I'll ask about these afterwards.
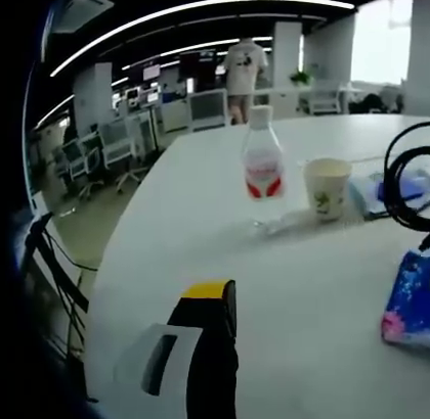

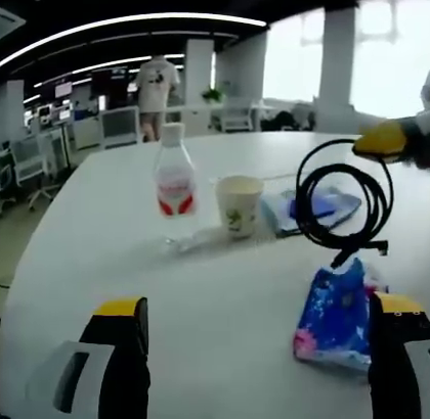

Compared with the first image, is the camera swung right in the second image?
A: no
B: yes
B
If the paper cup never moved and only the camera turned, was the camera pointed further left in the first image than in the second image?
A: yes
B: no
A
